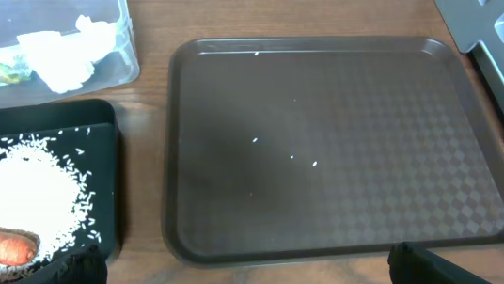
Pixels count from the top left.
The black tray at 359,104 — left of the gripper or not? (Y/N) N
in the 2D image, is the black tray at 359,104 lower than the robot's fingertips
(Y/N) N.
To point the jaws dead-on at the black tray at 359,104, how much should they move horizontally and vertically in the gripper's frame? It's 150 mm to the right and 49 mm down in the gripper's frame.
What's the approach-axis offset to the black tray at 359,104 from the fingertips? The black tray at 359,104 is 320 mm ahead.
